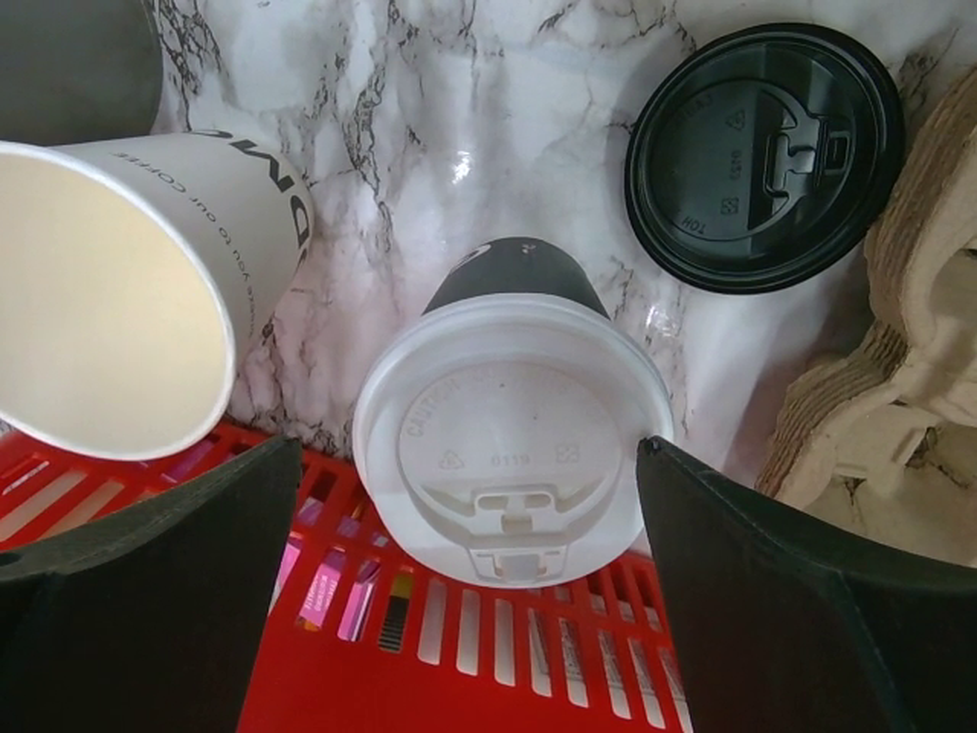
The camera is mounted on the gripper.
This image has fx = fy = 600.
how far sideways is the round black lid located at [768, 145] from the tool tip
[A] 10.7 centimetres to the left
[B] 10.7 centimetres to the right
[B]

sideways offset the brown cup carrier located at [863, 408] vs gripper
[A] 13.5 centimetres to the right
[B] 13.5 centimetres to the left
[A]

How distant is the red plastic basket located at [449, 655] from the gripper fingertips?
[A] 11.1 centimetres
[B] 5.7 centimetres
[A]

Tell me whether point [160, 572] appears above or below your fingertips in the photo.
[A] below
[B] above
[A]

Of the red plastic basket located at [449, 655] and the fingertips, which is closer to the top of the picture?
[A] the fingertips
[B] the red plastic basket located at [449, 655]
[A]

